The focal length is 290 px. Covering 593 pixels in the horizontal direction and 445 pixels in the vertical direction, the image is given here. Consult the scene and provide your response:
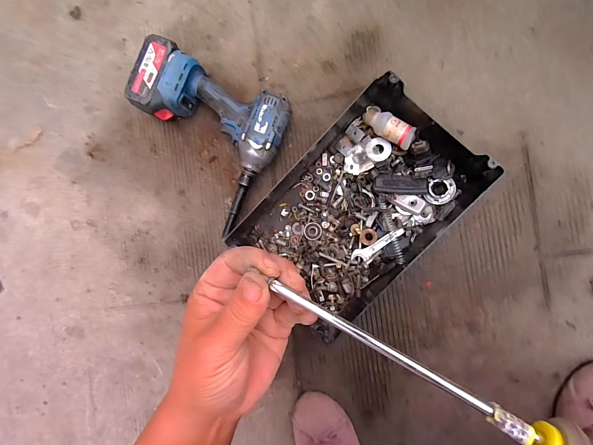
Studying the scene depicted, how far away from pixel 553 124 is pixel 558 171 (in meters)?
0.072

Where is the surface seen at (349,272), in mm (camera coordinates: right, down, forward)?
(84, 78, 449)

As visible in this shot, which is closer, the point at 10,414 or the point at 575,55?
the point at 575,55

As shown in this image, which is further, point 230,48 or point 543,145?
point 230,48

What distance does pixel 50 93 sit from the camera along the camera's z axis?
54.5 centimetres

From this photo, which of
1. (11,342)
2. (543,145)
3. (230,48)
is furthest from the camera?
(11,342)

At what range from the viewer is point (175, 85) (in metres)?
0.442

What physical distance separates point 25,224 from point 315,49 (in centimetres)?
62.5

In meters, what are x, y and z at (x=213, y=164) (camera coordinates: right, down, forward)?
(-0.147, -0.102, 0.505)

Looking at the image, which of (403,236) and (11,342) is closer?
(403,236)

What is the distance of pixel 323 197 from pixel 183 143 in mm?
270

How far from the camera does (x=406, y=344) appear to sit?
462 mm

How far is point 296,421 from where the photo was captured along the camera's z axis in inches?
18.06

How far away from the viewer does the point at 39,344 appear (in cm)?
55.0

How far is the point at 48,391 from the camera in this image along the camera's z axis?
0.532m

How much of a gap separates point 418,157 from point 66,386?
0.737m

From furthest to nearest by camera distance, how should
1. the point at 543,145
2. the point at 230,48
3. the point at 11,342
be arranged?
the point at 11,342
the point at 230,48
the point at 543,145

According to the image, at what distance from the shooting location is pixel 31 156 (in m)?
0.541

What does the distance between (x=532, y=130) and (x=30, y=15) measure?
91.2 cm

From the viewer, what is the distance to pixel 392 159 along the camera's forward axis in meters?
0.455

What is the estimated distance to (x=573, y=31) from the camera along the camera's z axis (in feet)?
1.432

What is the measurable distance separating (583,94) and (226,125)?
0.549 metres

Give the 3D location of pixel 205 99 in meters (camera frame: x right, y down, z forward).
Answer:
(-0.147, -0.200, 0.465)
